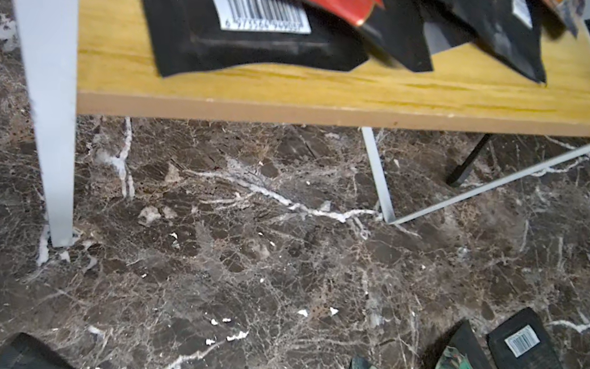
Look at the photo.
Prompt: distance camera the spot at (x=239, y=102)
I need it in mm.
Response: 125mm

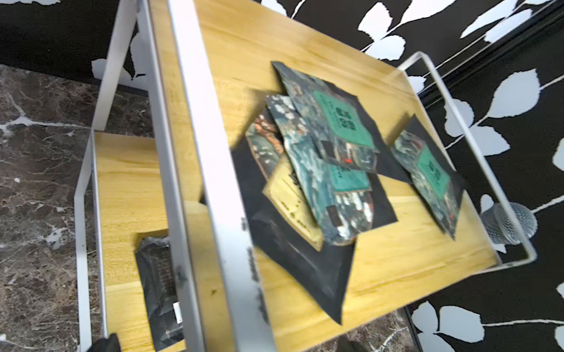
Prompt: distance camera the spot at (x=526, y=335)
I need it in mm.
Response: 675mm

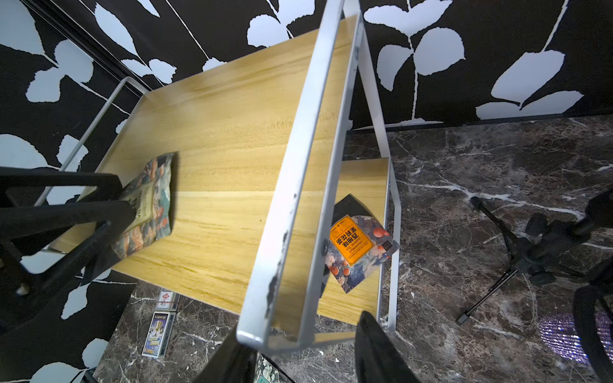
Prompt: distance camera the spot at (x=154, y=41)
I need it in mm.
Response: 503mm

